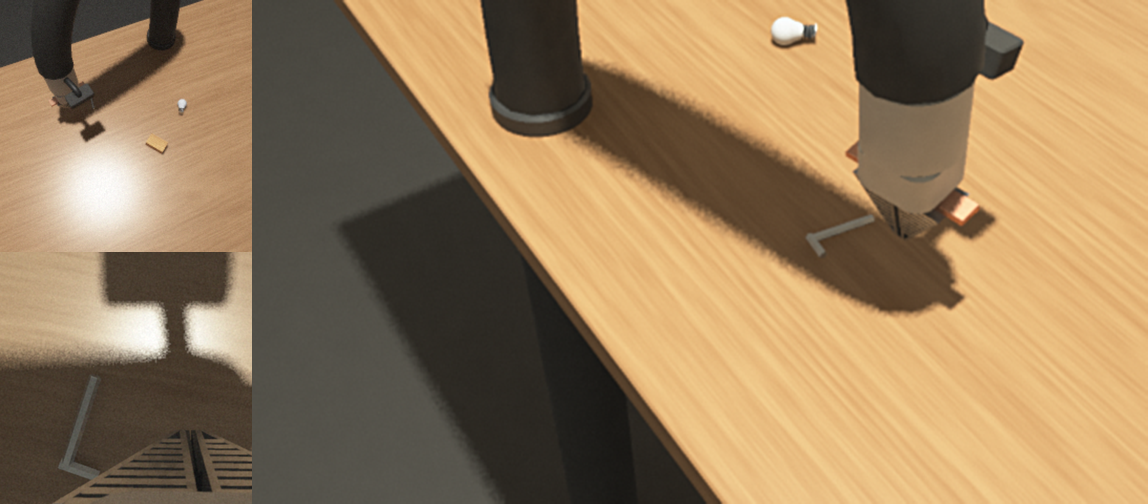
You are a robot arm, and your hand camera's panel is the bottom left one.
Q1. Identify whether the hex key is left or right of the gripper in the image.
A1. Left.

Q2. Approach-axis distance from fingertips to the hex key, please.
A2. ~3.3 centimeters.

